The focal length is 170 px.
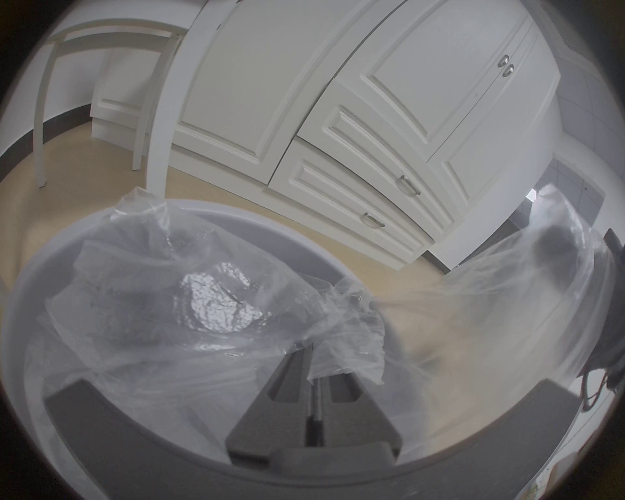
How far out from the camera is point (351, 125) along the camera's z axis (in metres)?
0.387

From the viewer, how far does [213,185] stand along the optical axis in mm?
493

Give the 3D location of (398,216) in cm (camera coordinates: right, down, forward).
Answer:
(33.9, -13.6, 61.2)

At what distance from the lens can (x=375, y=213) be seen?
60.2 cm

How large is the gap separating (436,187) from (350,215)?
352 mm

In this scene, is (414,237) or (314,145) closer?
(314,145)

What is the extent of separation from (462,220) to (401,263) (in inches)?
14.83

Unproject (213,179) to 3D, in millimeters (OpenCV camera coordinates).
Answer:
(-325, -233, 480)

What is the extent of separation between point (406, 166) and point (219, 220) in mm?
577

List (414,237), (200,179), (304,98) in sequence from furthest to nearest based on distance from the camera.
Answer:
1. (414,237)
2. (200,179)
3. (304,98)

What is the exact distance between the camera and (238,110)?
0.345m

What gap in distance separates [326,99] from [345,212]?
1.202ft

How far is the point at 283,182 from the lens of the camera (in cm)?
50.5

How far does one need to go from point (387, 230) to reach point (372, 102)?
1.548 ft

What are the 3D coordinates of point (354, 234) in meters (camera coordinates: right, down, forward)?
(0.176, -0.067, 0.678)

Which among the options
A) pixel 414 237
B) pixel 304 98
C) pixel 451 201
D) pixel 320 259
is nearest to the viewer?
pixel 320 259

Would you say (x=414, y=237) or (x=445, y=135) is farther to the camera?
(x=414, y=237)

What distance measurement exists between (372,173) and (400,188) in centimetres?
12.4

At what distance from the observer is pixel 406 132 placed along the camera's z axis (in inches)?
15.89

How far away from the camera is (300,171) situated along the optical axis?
485 millimetres

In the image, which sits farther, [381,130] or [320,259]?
[381,130]

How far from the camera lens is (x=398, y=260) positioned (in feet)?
2.671

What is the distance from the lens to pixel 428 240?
0.715 meters
